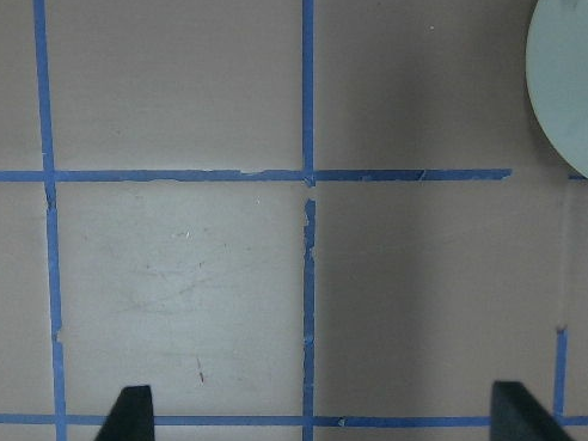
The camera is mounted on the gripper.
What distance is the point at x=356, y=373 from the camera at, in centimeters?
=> 53.9 cm
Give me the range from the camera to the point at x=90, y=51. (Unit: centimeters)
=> 48.2 cm
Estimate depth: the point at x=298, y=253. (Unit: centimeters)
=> 51.8 cm
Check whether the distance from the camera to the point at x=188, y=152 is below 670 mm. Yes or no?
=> yes
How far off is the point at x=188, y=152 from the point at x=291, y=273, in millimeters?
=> 147 mm
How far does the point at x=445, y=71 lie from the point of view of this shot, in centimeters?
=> 49.2 cm
